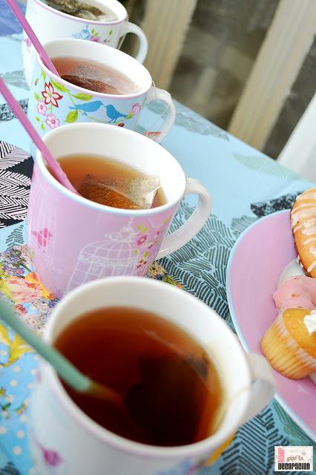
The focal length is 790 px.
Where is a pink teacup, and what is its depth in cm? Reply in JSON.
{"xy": [101, 227], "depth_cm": 39.3}
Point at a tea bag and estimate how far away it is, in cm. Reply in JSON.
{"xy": [168, 398], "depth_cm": 36.5}
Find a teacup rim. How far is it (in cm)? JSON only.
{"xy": [107, 433], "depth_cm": 30.7}
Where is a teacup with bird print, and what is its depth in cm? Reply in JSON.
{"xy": [88, 102], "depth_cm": 47.4}
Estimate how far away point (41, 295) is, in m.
0.443
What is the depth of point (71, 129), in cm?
44.4
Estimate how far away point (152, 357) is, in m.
0.381
